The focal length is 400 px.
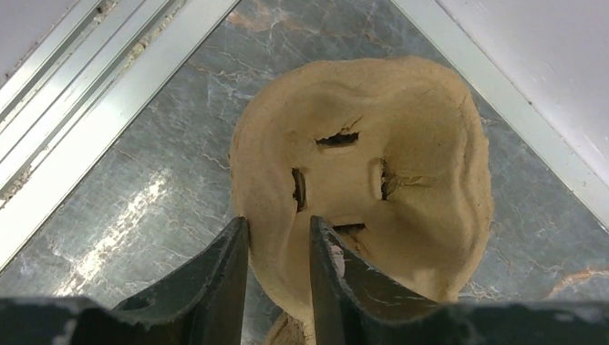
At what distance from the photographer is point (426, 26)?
0.807 ft

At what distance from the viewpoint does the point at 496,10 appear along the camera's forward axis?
23.4cm

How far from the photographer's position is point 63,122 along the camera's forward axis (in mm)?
215

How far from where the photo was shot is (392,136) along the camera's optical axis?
177 millimetres

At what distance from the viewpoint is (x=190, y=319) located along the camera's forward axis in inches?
2.37

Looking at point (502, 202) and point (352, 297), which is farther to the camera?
point (502, 202)

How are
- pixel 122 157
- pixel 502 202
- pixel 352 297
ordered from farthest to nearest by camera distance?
1. pixel 502 202
2. pixel 122 157
3. pixel 352 297

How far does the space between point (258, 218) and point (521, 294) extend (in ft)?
0.724

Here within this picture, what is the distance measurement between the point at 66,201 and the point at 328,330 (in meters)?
0.185

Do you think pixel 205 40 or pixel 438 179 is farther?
pixel 205 40

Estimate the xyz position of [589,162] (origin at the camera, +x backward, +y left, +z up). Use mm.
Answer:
(-272, -190, 6)

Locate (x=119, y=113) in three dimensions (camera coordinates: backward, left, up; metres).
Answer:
(-0.216, 0.104, 0.033)

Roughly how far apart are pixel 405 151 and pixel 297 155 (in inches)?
1.91

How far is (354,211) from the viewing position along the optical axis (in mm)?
186

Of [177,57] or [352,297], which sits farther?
[177,57]

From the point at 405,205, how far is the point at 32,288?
205mm

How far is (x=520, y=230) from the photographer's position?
0.269 metres

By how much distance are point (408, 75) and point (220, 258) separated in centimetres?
9.8

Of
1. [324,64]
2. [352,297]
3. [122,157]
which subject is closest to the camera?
[352,297]

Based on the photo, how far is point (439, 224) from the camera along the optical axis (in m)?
0.170

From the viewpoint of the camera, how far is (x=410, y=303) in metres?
0.073

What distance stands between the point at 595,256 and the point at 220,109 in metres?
0.274

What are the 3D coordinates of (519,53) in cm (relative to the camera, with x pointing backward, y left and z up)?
(-24.5, -13.0, 7.2)
